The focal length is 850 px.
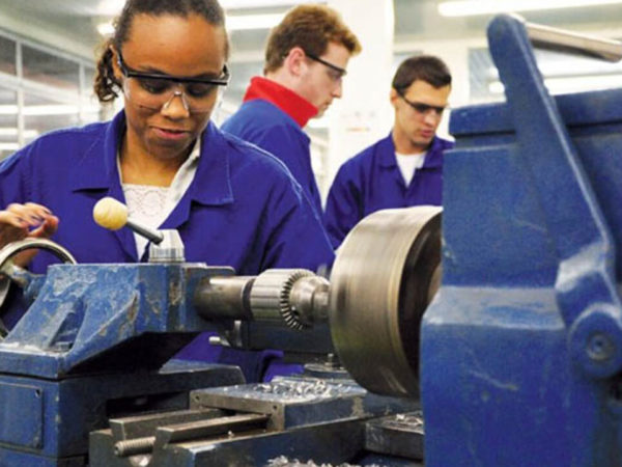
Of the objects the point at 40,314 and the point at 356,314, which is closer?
the point at 356,314

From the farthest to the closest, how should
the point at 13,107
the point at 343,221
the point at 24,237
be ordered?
the point at 13,107 > the point at 343,221 > the point at 24,237

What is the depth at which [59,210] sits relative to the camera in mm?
1398

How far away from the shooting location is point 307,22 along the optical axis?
8.15ft

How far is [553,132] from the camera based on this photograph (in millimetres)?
523

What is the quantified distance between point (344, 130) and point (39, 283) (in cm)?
405

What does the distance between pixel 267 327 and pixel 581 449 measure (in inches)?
22.6

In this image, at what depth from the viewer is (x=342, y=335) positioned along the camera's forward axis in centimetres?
67

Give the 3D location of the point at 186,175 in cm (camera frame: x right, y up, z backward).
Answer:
(-21, 10, -145)

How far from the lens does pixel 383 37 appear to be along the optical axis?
16.7ft

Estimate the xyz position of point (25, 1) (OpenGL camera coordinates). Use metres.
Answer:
(-2.06, 1.67, -6.16)

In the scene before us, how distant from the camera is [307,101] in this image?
2434 mm

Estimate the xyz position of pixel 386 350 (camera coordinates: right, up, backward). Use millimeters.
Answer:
(57, -88, -638)

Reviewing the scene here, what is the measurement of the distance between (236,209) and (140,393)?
543 mm

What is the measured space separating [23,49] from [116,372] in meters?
6.17

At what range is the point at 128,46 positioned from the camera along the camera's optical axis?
4.42ft

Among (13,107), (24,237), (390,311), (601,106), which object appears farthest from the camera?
(13,107)

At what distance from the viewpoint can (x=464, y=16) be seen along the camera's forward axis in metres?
6.75

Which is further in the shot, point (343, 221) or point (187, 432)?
point (343, 221)

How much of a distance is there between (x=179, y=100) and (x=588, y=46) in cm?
83

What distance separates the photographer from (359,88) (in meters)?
5.03

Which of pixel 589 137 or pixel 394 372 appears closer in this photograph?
pixel 589 137

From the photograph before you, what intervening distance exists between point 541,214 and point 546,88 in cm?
8
